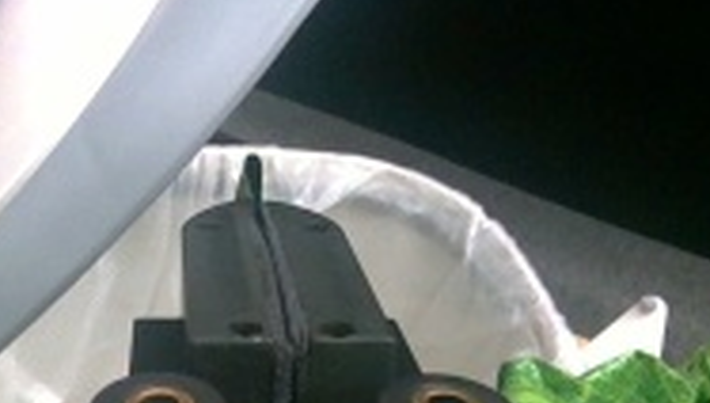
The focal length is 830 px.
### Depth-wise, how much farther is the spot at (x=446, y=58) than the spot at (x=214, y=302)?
156.7 cm

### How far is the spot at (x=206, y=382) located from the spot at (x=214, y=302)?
1.5 cm

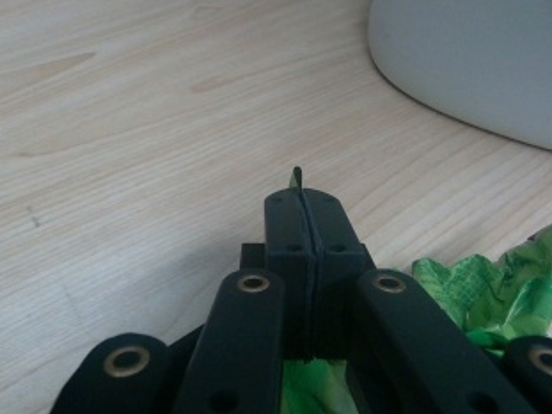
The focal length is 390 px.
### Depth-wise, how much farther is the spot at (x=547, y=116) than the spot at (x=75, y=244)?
3.2 cm

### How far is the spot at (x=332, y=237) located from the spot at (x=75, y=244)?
11.9 cm

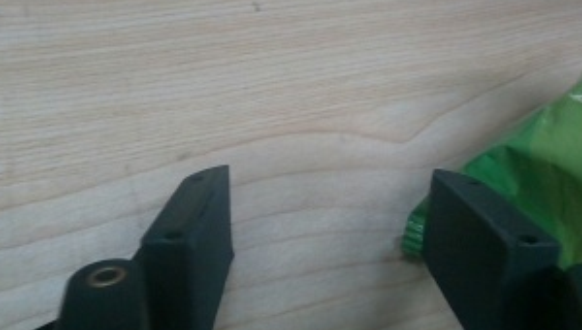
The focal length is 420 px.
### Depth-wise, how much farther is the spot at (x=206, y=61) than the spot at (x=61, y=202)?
3.1 cm

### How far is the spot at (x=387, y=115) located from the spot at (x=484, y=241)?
6.9 cm

